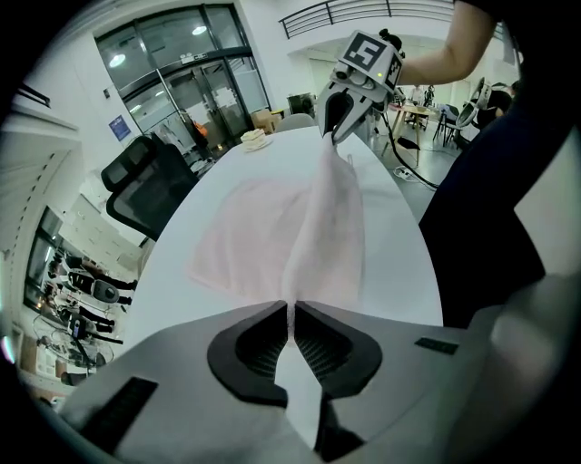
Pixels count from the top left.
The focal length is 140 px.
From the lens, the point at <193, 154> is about 2783 mm away.
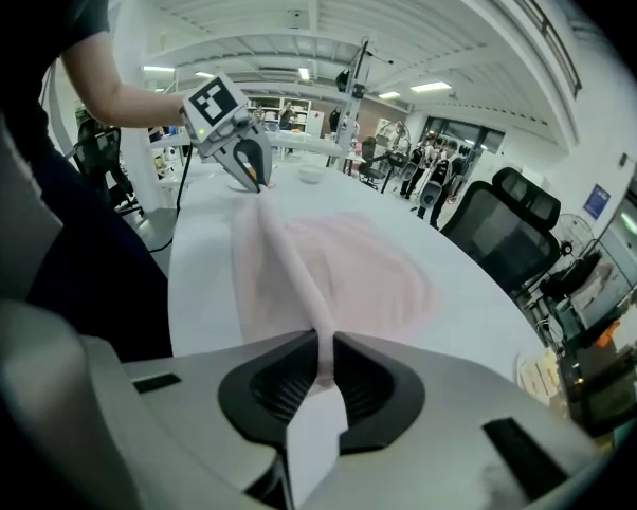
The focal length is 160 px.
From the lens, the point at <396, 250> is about 339 mm away.
